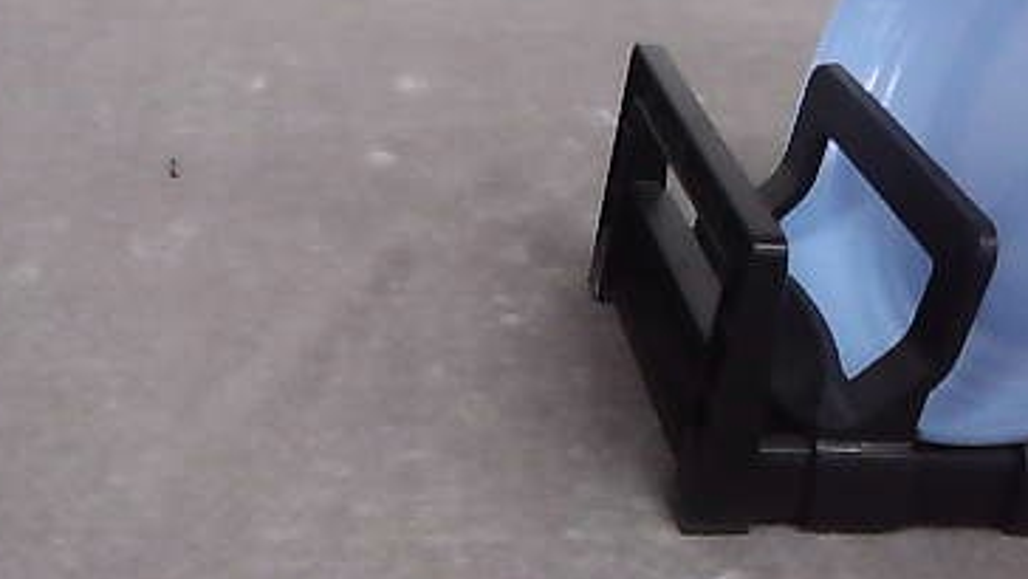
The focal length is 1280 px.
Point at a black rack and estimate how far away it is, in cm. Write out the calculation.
Pixel: (780, 442)
Endpoints: (906, 134), (906, 523)
Size in pixels = 523 - 134 = 389 px
Physical size: about 9.6 cm
Depth = focal length * physical size / size in pixels = 1280 * 9.6 / 389 = 31.6 cm
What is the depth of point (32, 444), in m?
0.328
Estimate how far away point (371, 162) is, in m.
0.479
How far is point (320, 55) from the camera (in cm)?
57.0
